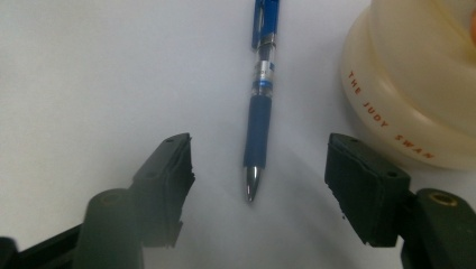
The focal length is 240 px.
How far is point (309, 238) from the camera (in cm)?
11.7
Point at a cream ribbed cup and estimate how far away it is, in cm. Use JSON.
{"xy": [414, 84], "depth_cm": 9.0}
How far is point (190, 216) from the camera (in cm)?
12.1
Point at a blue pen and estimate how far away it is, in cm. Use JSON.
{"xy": [261, 100], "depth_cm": 13.0}
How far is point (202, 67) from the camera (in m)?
0.148
